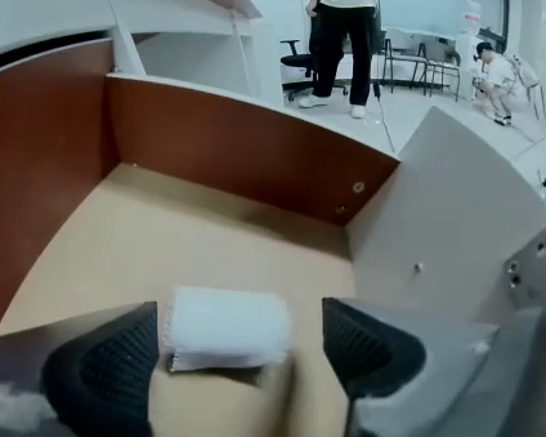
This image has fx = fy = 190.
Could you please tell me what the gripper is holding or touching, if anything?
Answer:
The gripper doesn't appear to be holding anything; its jaws are open on either side of an item.
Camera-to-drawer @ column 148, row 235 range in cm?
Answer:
12.8cm.
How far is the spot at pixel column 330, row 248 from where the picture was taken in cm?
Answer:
18.3cm.
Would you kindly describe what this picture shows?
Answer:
A gripper with black fingertips reaches toward a small white object in an open wooden compartment, with people and chairs in a bright room behind it.
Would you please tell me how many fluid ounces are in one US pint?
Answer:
16 US fluid ounces
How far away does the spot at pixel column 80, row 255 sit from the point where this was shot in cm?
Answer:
9.8cm.
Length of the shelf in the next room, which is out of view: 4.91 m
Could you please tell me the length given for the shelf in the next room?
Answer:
The shelf's given length is 4.91 m.
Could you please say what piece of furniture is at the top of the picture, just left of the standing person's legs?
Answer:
A black office chair
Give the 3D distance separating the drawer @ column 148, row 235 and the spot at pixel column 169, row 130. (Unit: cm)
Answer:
8.7cm.
